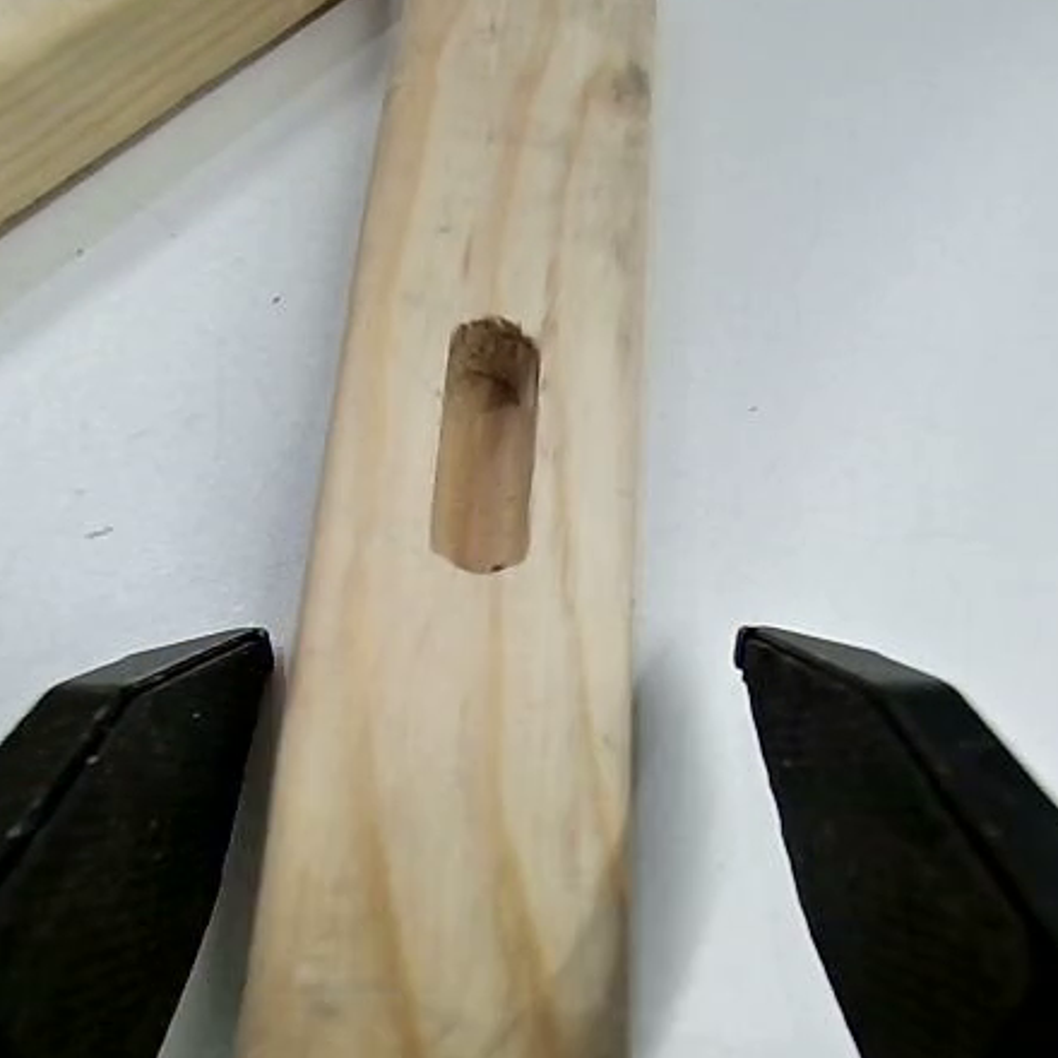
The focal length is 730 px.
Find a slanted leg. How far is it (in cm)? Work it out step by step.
Position in the image: (482, 585)
Endpoints: (311, 557), (633, 564)
Size in pixels = √((633 − 311)² + (564 − 557)²) = 322 px
Real size ≈ 3.6 cm
Depth = focal length × real size ÷ size in pixels = 730 × 3.6 ÷ 322 = 8.2 cm
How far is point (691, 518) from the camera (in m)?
0.114
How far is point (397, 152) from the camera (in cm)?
9.9
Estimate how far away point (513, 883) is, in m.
0.071
